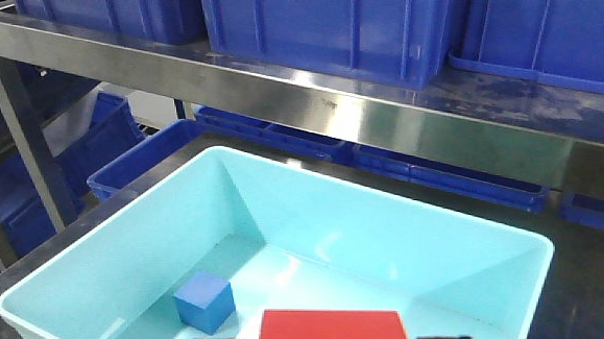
Question: Turn this picture through a half turn: is the small blue cube seen at (206, 303) then on the left or right of it?
(A) left
(B) right
Answer: (B) right

Question: Would panning the wrist camera slightly left bring the small blue cube seen at (206, 303) nearer the image centre?
(A) no
(B) yes
Answer: (B) yes

